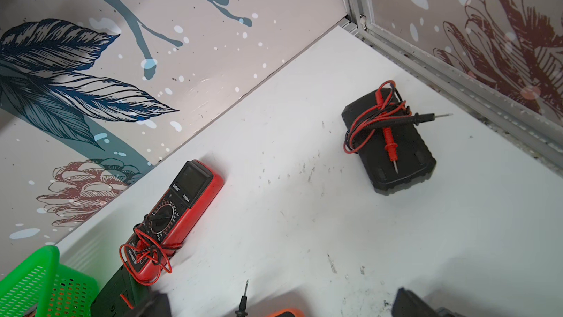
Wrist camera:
> A stop to keep the red multimeter seen at (153,243) from being shoved away by the gripper should go on which side of the red multimeter seen at (153,243), left or right, in the camera's view? Return JSON.
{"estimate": "left"}
> Which way should the camera pan to push the red multimeter seen at (153,243) further from the centre of the view, left or right? Return JSON.
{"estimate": "right"}
> If I pad the canvas so the black case seen at (416,163) ends up centred, which side needs the extra padding, left or right? Return JSON.
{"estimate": "right"}
